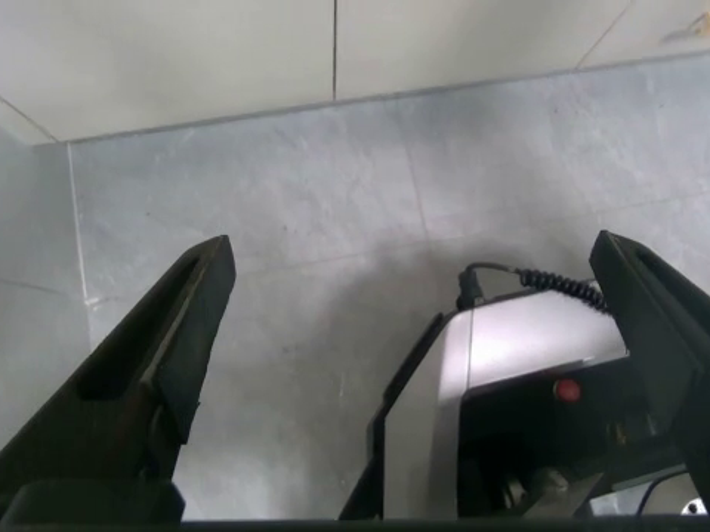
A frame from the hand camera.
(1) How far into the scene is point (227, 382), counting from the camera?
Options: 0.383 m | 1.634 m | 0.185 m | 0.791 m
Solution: 0.791 m
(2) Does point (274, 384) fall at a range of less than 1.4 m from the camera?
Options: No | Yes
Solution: Yes
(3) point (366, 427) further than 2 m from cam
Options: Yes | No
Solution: No
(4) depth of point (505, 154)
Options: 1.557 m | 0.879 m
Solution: 0.879 m
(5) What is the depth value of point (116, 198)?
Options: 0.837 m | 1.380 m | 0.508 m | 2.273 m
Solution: 0.837 m
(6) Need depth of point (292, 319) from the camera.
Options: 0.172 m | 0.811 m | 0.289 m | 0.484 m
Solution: 0.811 m
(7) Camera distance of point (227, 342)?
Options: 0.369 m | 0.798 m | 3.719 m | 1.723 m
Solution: 0.798 m
